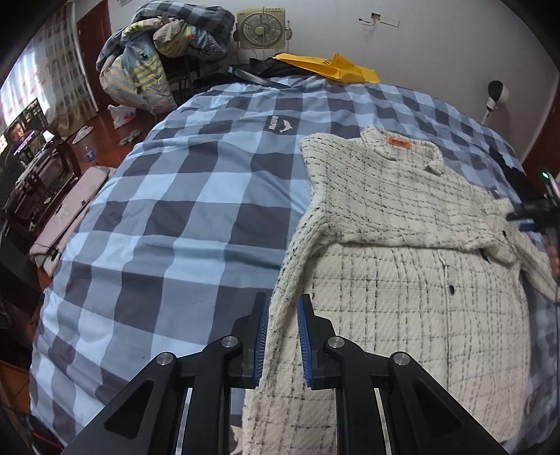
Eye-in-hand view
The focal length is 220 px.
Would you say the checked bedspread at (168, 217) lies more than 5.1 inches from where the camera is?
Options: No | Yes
Yes
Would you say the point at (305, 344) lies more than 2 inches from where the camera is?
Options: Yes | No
Yes
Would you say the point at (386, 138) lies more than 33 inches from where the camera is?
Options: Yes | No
No
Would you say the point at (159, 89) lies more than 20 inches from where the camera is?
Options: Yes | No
Yes
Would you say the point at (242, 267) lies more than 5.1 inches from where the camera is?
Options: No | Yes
Yes
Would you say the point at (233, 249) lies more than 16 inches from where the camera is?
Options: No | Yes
No
